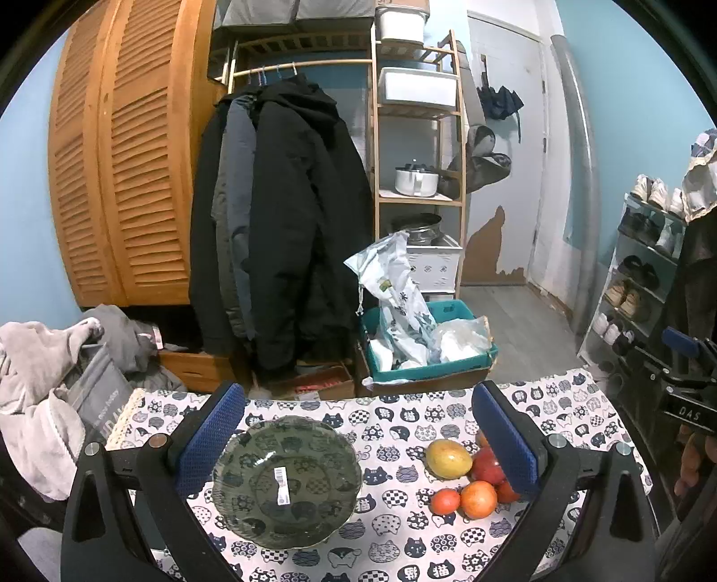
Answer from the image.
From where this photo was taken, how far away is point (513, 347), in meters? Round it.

It's roughly 1.25 meters from the lens.

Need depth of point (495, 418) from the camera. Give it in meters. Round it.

About 0.09 meters.

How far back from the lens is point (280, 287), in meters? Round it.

The camera is 0.62 meters from point (280, 287).

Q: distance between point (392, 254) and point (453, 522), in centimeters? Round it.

roughly 64 centimeters

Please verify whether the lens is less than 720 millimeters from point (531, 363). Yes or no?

no

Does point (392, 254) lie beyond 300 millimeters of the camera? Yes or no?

yes

